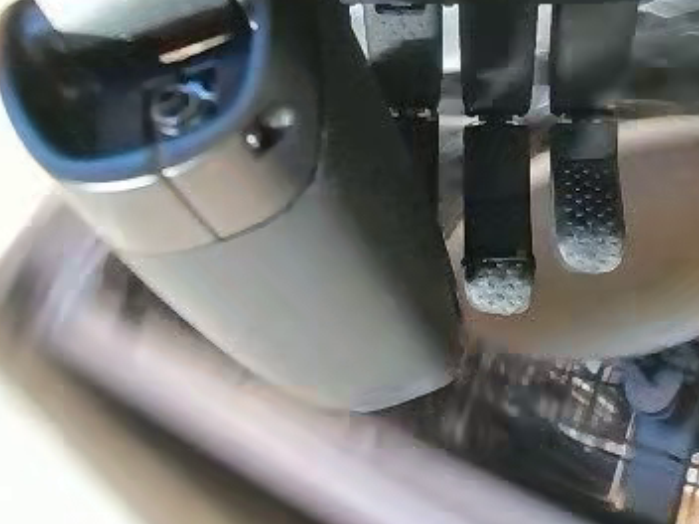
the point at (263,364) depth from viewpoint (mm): 81
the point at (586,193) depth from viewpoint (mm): 118
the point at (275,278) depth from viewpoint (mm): 68
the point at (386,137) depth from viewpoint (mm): 80
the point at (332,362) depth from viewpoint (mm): 80
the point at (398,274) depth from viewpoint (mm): 75
